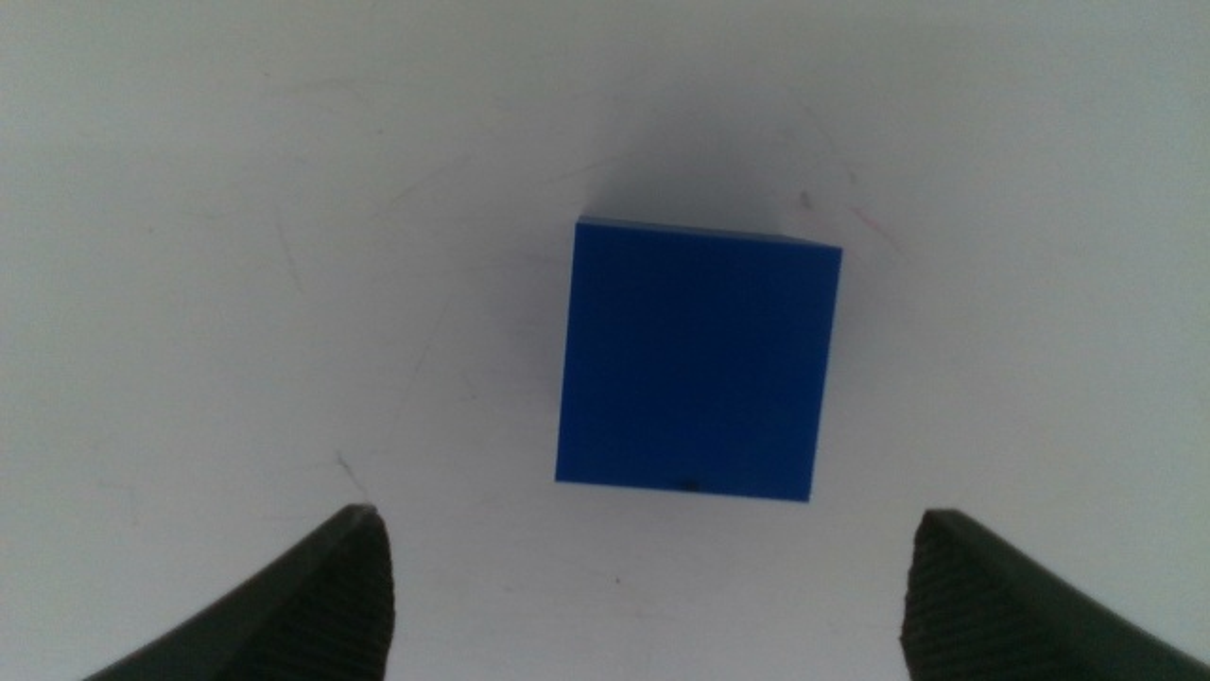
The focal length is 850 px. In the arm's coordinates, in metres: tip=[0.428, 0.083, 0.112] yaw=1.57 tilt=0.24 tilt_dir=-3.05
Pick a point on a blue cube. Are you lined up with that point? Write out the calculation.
Blue cube: pixel (698, 360)
Spot straight below the gripper: (645, 467)
Gap right in the image: about 0.010 m
Gap up in the image: about 0.021 m
Image right, in the arm's axes = (cos(yaw), sin(yaw)) = (cos(1.57), sin(1.57)) = (0.001, 1.000)
Image up, in the arm's axes = (-sin(yaw), cos(yaw)) = (-1.000, 0.001)
Move = gap right * image right + gap up * image up = 0.010 * (0.001, 1.000) + 0.021 * (-1.000, 0.001) = (-0.021, 0.010) m
Goal = tip + move = (0.428, 0.083) + (-0.021, 0.010) = (0.407, 0.093) m
Length of the move = sqrt((-0.021)^2 + 0.010^2) = 0.023 m
Lined up (within 0.02 m)? 0.023 >= 0.02, so no
